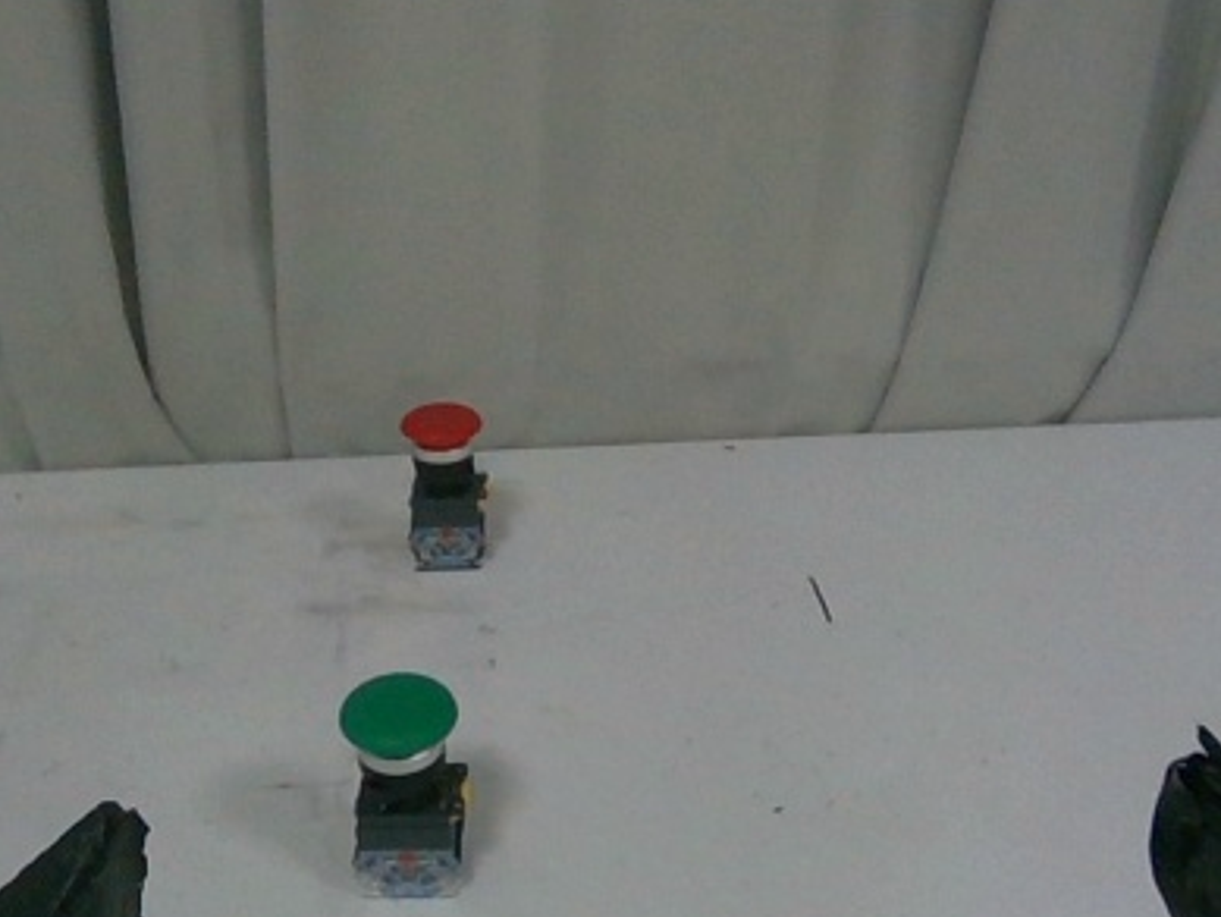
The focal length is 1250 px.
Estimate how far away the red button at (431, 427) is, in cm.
57.7
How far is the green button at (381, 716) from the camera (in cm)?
39.9
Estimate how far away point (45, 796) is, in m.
0.482
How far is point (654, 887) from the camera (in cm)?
43.4
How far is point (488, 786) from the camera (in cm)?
47.9
